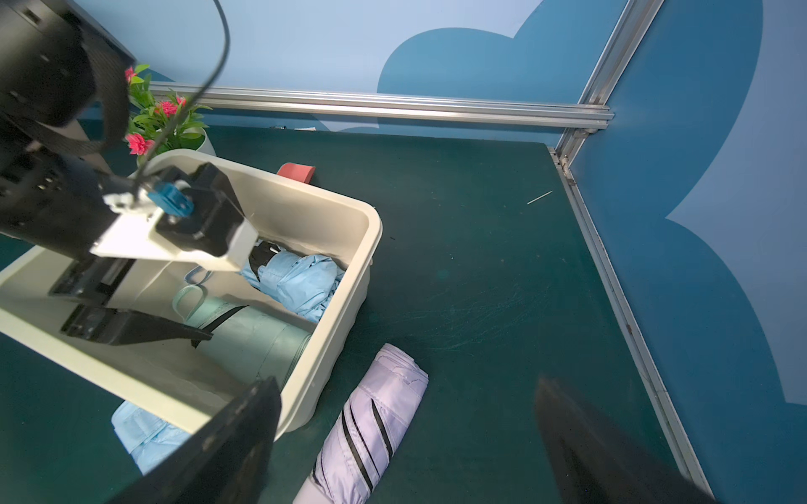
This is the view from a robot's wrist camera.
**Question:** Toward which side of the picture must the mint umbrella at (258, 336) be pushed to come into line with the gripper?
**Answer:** Right

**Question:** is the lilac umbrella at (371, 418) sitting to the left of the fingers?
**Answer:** Yes

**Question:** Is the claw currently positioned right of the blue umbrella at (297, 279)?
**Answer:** Yes

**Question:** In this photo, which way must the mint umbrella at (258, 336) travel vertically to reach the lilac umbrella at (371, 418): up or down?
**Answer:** Down

